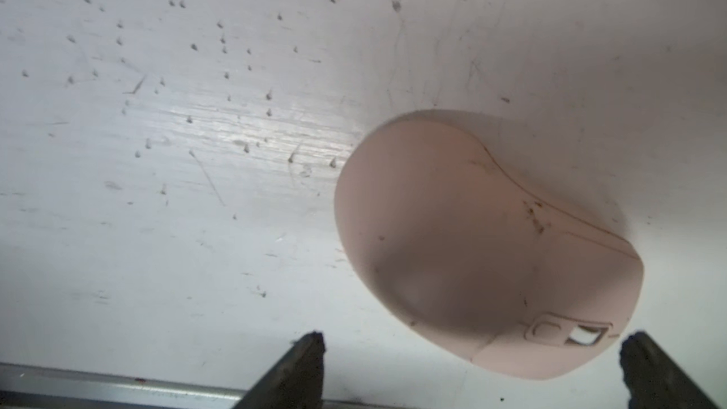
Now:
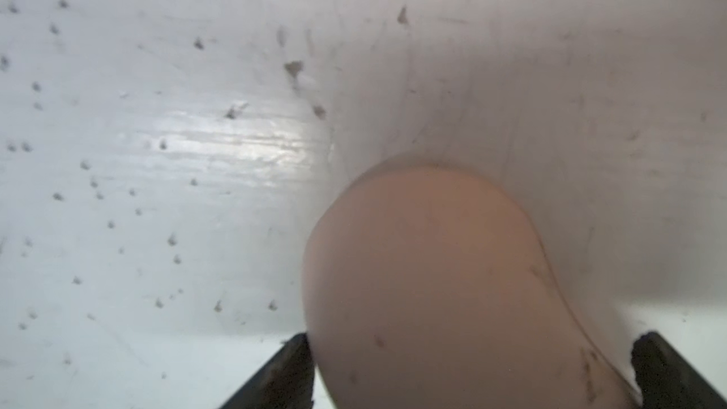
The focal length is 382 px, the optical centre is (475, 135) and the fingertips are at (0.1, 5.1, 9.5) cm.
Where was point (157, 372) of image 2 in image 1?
[232, 212]
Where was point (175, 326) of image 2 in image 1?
[253, 169]
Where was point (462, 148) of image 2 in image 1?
[494, 49]
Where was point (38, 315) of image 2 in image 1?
[152, 146]
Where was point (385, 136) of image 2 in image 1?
[440, 31]
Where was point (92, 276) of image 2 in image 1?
[201, 117]
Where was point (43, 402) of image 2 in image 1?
[134, 228]
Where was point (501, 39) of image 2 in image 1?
out of view
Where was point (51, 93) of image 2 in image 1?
out of view
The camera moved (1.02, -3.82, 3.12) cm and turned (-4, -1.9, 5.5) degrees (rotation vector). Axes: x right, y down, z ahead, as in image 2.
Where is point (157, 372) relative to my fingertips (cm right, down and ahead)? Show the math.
Match in image 1: (232, 212)
Lens distortion: small
With the camera's turn undone = (232, 212) rotated by (4, 1.9, -5.5) degrees = (259, 205)
Shift in y = 205 − 372 = -167 px
Pixels from centre = 205 − 135 = 70 px
Depth = (focal length × move down − pixels from centre × move ahead) / shift = (382 × (-3.82) − 70 × 3.12) / (-167) = (-1459.24 − 218.4) / (-167) = -1677.64 / (-167) = 10.0 cm
Right of the camera ≈ -8.3 cm
Down from the camera ≈ 5.8 cm
From the fingertips = (right, down, depth) − fingertips = (-8.3, 5.8, 10.0) − (0.1, 5.1, 9.5) = (-8.4, 0.7, 0.5) cm
If I closed now, would that point be between the fingertips? no
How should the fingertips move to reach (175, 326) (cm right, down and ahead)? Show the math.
Match in image 1: (253, 169)
Lens distortion: small
With the camera's turn undone = (253, 169) rotated by (4, 1.9, -5.5) degrees = (274, 162)
Shift in y = 162 − 326 = -164 px
Pixels from centre = 162 − 135 = 27 px
Depth = (focal length × move down − pixels from centre × move ahead) / shift = (382 × (-3.82) − 27 × 3.12) / (-164) = (-1459.24 − 84.24) / (-164) = -1543.48 / (-164) = 9.4 cm
Right of the camera ≈ -7.4 cm
Down from the camera ≈ 4.4 cm
From the fingertips = (right, down, depth) − fingertips = (-7.4, 4.4, 9.4) − (0.1, 5.1, 9.5) = (-7.5, -0.7, -0.1) cm
If I closed now, would that point be between the fingertips? no
